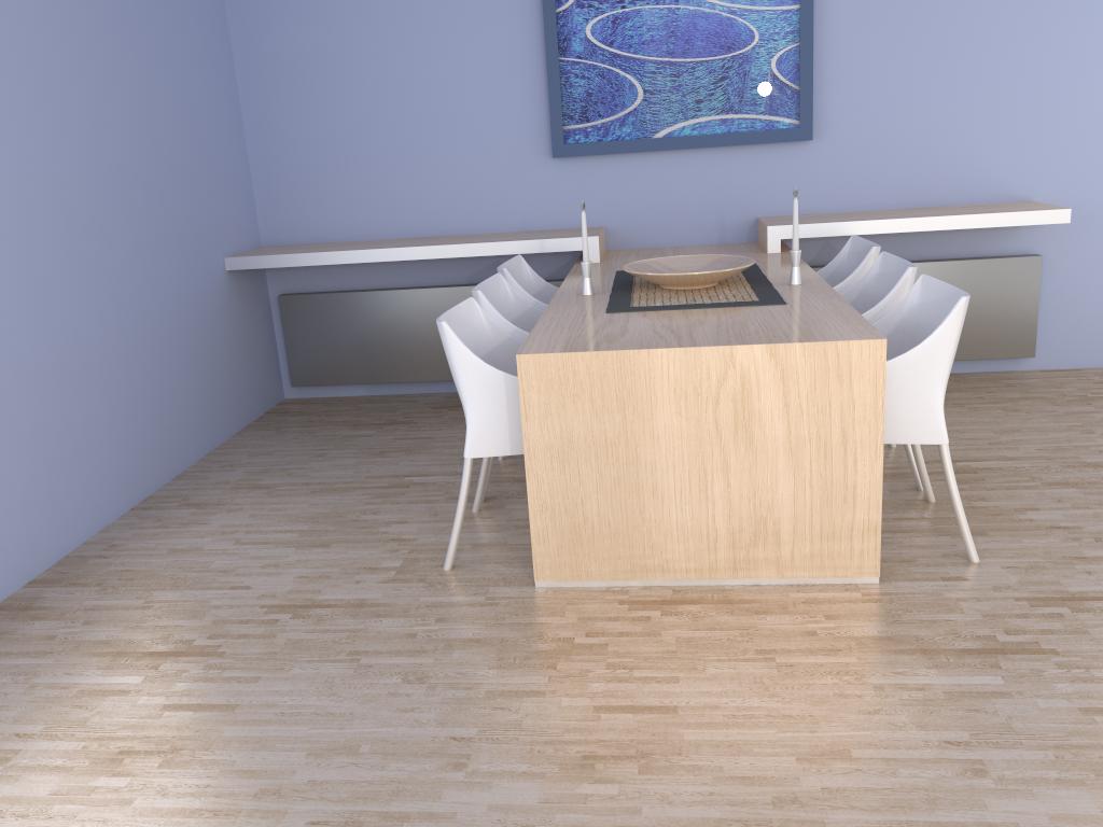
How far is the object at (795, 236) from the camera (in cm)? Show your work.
Endpoints: (795, 188), (795, 285)
True size ≈ 34.8 cm
Size in the image = 285 - 188 = 97 px
Focal length ≈ 960 px
Depth = focal length * true size / size in the image = 960 * 34.8 / 97 = 344.4 cm
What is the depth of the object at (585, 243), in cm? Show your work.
Endpoints: (584, 202), (586, 295)
True size ≈ 34.4 cm
Size in the image = sqrt((586 - 584)^2 + (295 - 202)^2) = 93 px
Depth = focal length * true size / size in the image = 960 * 34.4 / 93 = 355.1 cm
